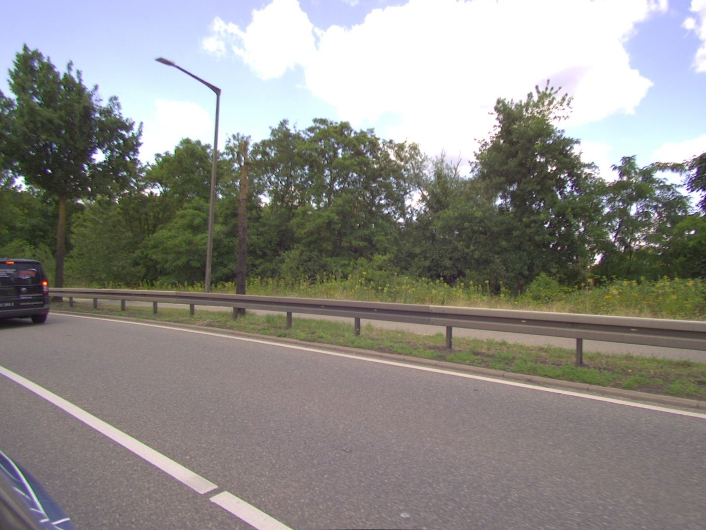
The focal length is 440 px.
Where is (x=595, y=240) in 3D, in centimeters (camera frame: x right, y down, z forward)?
(967, -95, 1709)

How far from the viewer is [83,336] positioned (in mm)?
10239

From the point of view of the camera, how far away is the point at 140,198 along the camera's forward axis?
38.1 m

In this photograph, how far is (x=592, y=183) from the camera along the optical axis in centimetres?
1864

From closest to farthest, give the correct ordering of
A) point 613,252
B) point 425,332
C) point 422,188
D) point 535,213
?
point 425,332 < point 613,252 < point 535,213 < point 422,188

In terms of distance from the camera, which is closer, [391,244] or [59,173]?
[59,173]

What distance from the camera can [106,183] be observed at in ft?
65.5

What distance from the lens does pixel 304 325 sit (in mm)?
10556

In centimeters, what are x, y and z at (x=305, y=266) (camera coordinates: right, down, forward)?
(-274, 7, 2599)

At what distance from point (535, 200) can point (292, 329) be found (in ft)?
45.3

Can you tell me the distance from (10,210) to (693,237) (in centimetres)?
3372

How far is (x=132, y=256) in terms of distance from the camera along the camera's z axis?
40484 millimetres

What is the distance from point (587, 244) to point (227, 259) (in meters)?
21.5

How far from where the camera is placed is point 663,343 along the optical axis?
4743mm

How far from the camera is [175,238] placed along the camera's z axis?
3042 cm

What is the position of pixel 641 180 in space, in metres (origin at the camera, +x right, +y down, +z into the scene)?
(12.57, -3.58, 18.58)

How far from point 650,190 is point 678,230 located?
2268 mm

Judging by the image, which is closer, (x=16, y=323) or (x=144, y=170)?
(x=16, y=323)

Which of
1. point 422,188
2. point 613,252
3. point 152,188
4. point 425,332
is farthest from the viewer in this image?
point 152,188

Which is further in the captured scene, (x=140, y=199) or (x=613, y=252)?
(x=140, y=199)

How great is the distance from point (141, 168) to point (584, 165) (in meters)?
35.6

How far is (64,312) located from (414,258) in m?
19.4

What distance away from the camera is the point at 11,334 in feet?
36.2
